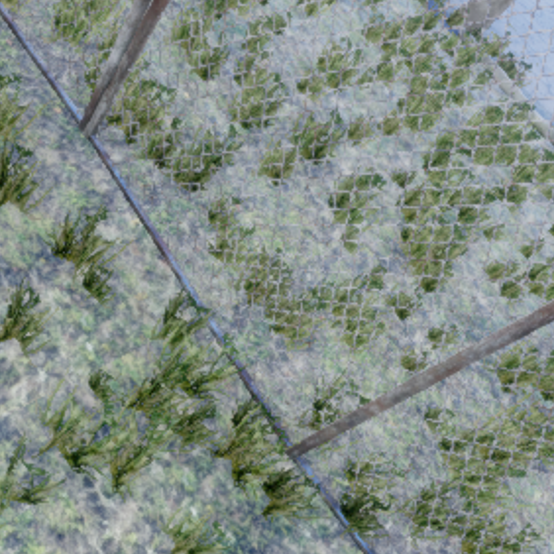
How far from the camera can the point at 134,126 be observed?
4.27 m

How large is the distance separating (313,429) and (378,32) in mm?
5425

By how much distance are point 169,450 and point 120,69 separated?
89.4 inches

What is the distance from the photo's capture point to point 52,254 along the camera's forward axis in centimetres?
343

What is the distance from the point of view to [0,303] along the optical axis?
3.08m

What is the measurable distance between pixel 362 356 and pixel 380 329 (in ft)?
1.21

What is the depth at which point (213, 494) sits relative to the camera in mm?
3271

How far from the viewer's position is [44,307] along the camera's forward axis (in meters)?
3.22

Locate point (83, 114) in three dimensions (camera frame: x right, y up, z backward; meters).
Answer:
(-1.37, 1.14, -4.21)

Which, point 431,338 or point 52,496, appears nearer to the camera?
point 52,496

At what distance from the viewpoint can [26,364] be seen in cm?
299

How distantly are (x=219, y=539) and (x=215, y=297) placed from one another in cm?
147

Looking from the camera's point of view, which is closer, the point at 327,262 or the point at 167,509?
the point at 167,509

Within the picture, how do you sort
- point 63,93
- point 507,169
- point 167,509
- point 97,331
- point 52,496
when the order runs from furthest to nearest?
point 507,169
point 63,93
point 97,331
point 167,509
point 52,496

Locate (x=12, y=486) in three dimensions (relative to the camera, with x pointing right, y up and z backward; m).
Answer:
(-1.11, -0.88, -2.47)

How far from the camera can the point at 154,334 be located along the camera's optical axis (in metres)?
3.50

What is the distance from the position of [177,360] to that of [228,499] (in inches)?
30.3

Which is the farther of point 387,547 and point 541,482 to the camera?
point 541,482

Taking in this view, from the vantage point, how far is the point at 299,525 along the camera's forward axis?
3503 millimetres

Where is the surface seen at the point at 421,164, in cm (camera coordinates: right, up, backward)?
(137, 115, -675)

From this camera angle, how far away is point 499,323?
19.4 ft

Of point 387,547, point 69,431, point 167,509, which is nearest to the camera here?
point 69,431

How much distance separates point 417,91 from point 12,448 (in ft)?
18.9
